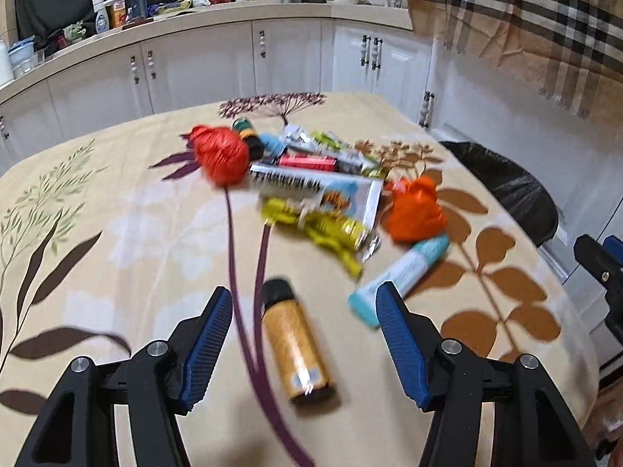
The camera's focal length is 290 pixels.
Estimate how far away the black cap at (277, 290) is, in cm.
15.9
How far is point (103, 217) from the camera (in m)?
0.224
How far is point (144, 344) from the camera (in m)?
0.140
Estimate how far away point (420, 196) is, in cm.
18.3
